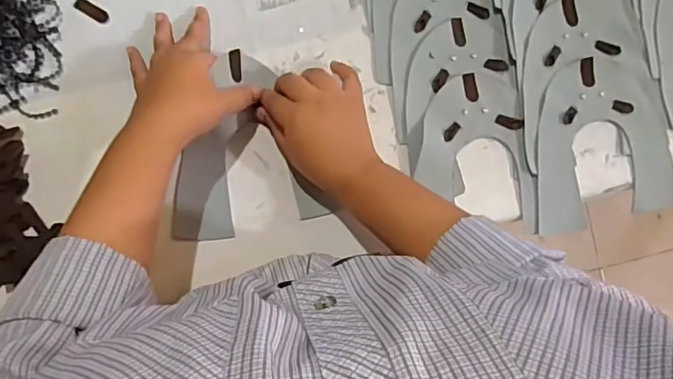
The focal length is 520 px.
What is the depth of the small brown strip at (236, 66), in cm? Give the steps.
Edge pixels: (234, 49), (236, 82)
Real span ~ 2.9 cm
Span in pixels = sqrt((236 - 234)**2 + (82 - 49)**2) = 33 px
Distance = focal length * real span / span in pixels = 520 * 2.9 / 33 = 45.7 cm
